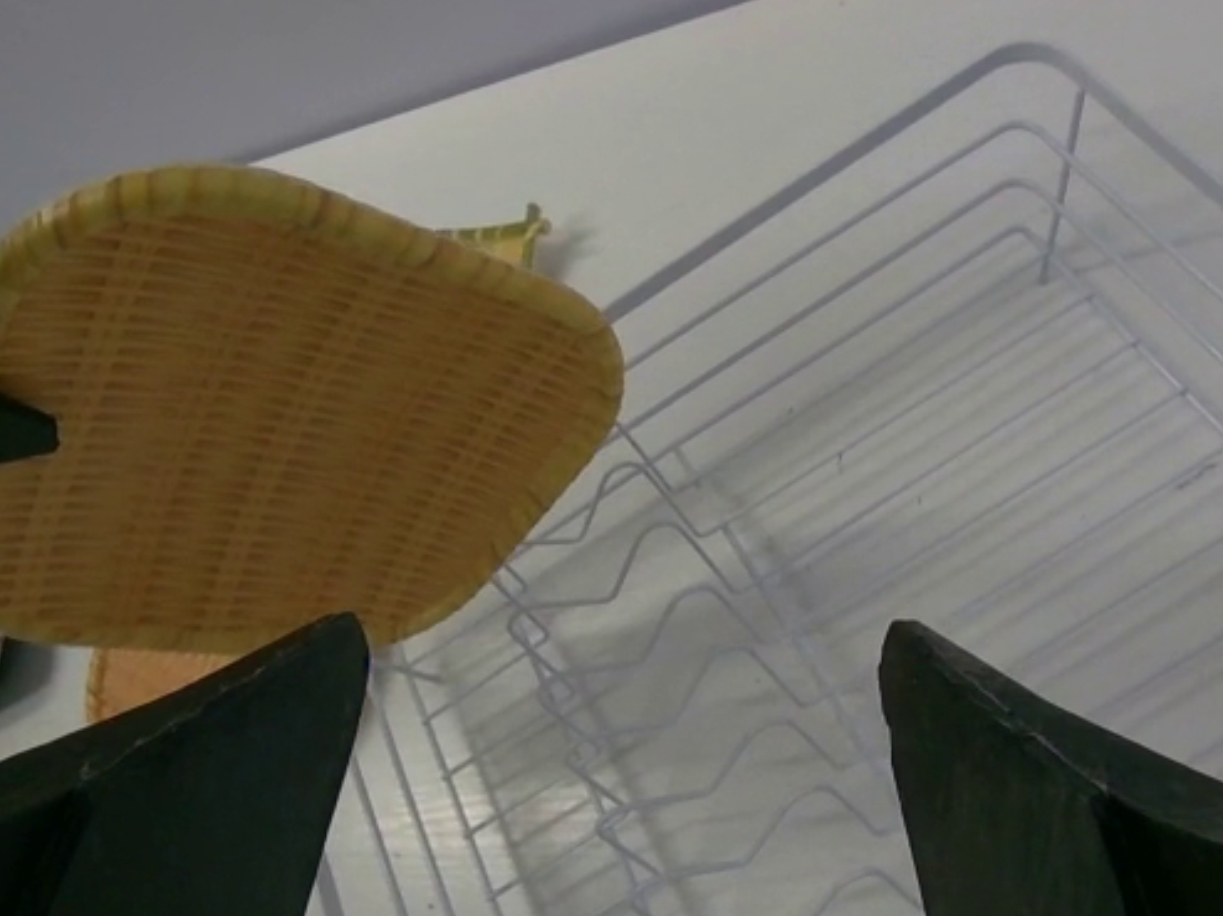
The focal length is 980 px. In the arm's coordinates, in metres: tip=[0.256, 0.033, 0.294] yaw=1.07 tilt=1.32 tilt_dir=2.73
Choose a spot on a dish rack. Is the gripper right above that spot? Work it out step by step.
Dish rack: at (1006, 387)
Where the gripper would land: (893, 838)
Offset right in the image ≈ 0.070 m
Offset up in the image ≈ 0.195 m
Image right, in the arm's axes = (cos(yaw), sin(yaw)) = (cos(1.07), sin(1.07)) = (0.480, 0.877)
Image up, in the arm's axes = (-sin(yaw), cos(yaw)) = (-0.877, 0.480)
Move = offset right × image right + offset up × image up = 0.070 × (0.480, 0.877) + 0.195 × (-0.877, 0.480) = (-0.137, 0.155) m
Target = tip + move = (0.256, 0.033) + (-0.137, 0.155) = (0.119, 0.188) m
Distance to move = √((-0.137)² + 0.155²) = 0.207 m
Lined up (within 0.02 m)? 0.207 ≥ 0.02, so no
